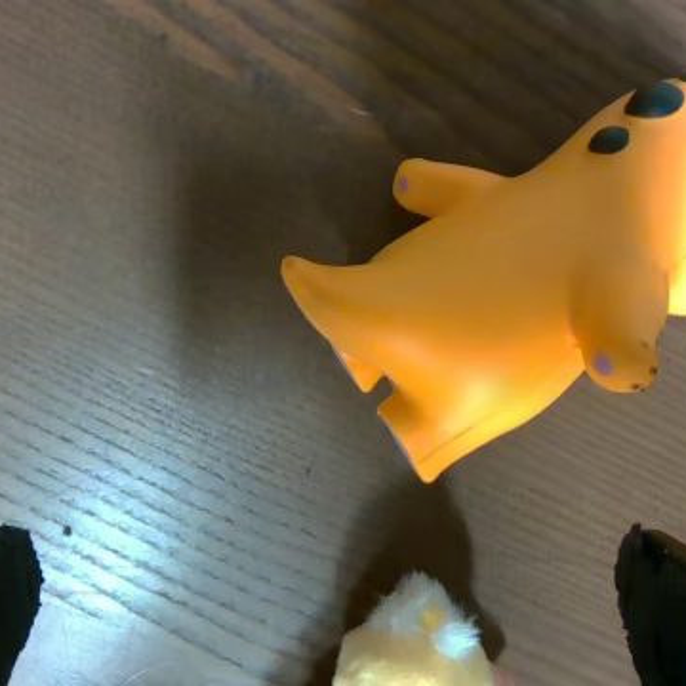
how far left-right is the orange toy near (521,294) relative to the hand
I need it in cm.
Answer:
5.0 centimeters right
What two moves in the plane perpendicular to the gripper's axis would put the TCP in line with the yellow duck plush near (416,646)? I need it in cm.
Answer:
2.7 centimeters right / 8.0 centimeters down
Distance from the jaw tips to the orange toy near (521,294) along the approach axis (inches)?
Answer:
about 2.8 inches
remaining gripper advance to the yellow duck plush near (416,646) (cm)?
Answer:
about 4.7 centimeters
